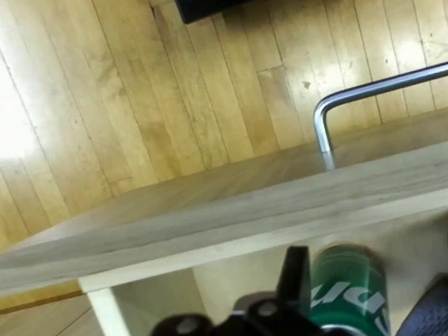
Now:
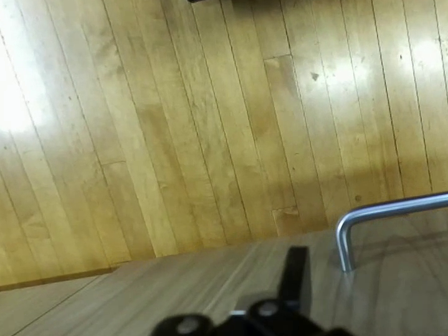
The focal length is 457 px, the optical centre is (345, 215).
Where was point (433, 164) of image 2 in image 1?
hidden
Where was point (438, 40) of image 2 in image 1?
[421, 42]
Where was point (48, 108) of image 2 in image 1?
[55, 132]
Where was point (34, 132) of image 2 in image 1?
[43, 155]
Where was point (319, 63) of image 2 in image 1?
[310, 72]
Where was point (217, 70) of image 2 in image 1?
[214, 85]
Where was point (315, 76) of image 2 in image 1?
[307, 84]
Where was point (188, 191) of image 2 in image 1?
hidden
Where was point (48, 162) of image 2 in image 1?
[57, 183]
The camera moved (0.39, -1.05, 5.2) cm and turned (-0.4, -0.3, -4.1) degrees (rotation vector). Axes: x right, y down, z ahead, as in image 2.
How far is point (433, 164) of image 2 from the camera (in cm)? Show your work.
In image 1: hidden, so can't triangulate
Depth by eye ~ 92.5 cm
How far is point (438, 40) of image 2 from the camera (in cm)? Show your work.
In image 1: (421, 42)
Lens distortion: small
Corrected for the turn = (421, 42) rotated by (0.4, 0.3, 4.1) degrees = (436, 44)
Disparity in y = 44 - 40 = 4 px, too small to triangulate
Depth by eye ~ 86.2 cm
